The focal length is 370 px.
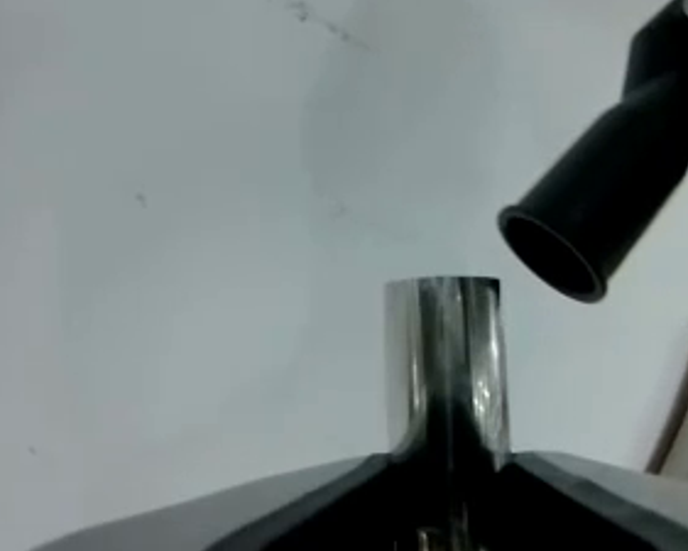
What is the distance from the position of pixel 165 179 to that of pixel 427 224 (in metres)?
0.235

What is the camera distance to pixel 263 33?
0.287 m

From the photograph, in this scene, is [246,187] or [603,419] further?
[603,419]

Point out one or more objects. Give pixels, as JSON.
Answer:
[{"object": "metal wand", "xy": [446, 393]}]

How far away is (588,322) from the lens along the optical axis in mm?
472

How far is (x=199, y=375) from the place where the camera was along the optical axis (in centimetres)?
32.4

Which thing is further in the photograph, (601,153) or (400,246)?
(400,246)

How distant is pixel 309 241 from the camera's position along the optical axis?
332 mm

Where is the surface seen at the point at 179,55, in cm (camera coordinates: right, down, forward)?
(-13.7, -17.1, 27.4)

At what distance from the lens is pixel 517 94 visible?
1.193 ft

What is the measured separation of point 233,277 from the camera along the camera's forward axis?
31.8 centimetres

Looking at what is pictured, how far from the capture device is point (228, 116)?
29.4 cm

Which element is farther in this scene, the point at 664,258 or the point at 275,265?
the point at 664,258

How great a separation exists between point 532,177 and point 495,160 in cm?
6.0

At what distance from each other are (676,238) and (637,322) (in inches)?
8.00

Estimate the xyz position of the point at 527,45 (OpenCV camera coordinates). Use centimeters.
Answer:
(19.9, -27.7, 35.6)

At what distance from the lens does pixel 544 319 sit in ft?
1.434

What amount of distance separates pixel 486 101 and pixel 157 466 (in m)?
0.487
